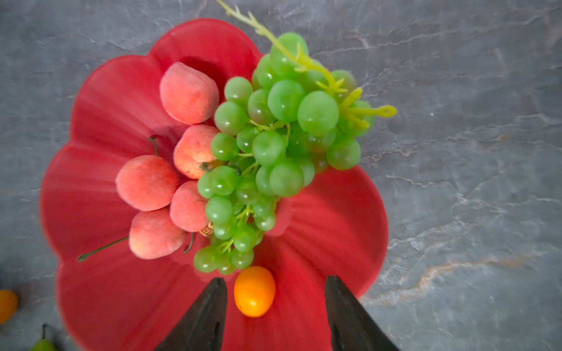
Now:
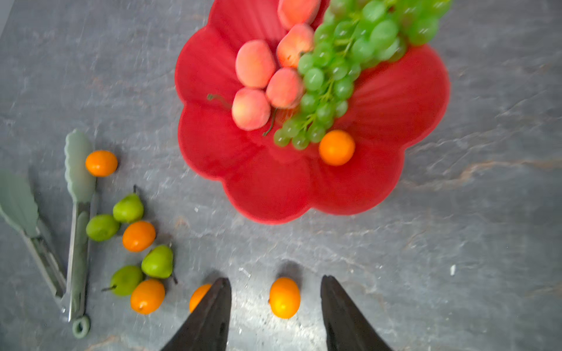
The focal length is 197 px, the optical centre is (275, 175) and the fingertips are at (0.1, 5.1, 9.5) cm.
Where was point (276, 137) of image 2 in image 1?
[198, 263]
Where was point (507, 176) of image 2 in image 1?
[471, 281]
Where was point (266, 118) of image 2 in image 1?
[177, 244]
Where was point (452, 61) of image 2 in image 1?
[396, 137]
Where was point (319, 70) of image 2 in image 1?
[222, 201]
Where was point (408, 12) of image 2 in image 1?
[315, 141]
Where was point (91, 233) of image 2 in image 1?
out of view
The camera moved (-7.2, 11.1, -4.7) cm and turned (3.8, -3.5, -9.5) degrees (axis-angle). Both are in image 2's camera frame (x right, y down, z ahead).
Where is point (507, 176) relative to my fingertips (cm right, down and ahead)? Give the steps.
Match in image 1: (471, 281)
Lens distortion: small
Corrected for the turn = (471, 281) rotated by (-3.8, 3.5, 9.5) degrees = (482, 342)
Disparity in y = 342 - 176 = 166 px
Pixels from centre = 342 - 175 = 167 px
Depth = (focal length × move down - pixels from centre × move ahead) / disparity = (197 × 11.1 - 167 × (-4.7)) / 166 = (2186.7 - (-784.9)) / 166 = 2971.6 / 166 = 17.9 cm
Right of the camera = (x - centre x) × depth / focal length = (507 - 275) × 17.9 / 197 = 21.1 cm
Down from the camera = (y - centre y) × depth / focal length = (176 - 175) × 17.9 / 197 = 0.1 cm
From the fingertips = (right, down, depth) - fingertips = (21.1, 0.1, 17.9) - (0.1, 5.1, 9.5) = (21.0, -5.0, 8.4) cm
If I closed now, would that point be between the fingertips? no
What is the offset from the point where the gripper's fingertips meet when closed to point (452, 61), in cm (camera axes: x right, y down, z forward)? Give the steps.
Match in image 1: (396, 137)
Lens distortion: small
Corrected for the turn = (396, 137) rotated by (-3.8, 3.5, 9.5) degrees = (416, 171)
Disparity in y = 171 - 61 = 110 px
Pixels from centre = 171 - 175 = -4 px
Depth = (focal length × move down - pixels from centre × move ahead) / disparity = (197 × 11.1 - (-4) × (-4.7)) / 110 = (2186.7 - 18.8) / 110 = 2167.9 / 110 = 19.7 cm
Right of the camera ≈ 17.7 cm
Down from the camera ≈ -10.6 cm
From the fingertips = (right, down, depth) - fingertips = (17.7, -10.6, 19.7) - (0.1, 5.1, 9.5) = (17.6, -15.7, 10.2) cm
If I closed now, would that point be between the fingertips? no
